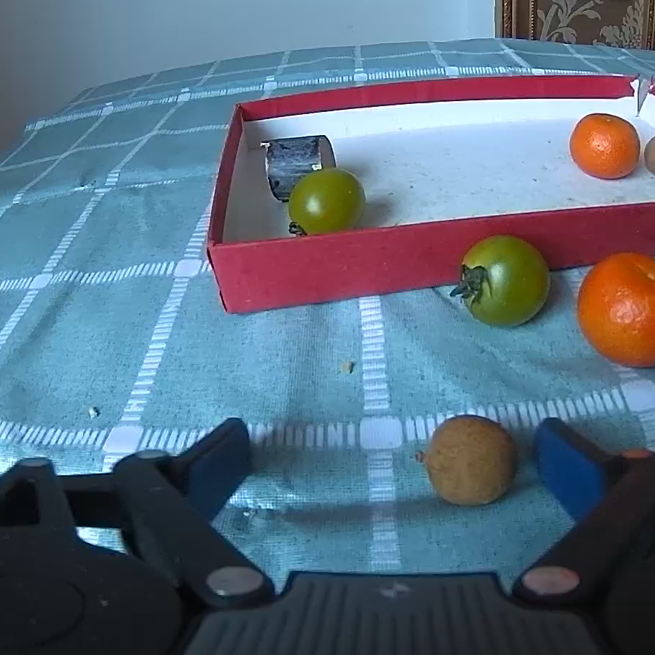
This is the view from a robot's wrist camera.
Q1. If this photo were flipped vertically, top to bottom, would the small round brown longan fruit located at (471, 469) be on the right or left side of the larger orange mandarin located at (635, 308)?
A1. Left

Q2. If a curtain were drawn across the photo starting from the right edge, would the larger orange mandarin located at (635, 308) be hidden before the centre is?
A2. Yes

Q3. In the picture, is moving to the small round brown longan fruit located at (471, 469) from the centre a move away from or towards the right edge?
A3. Towards

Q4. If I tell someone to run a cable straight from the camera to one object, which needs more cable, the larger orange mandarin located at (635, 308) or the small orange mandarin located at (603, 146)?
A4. The small orange mandarin

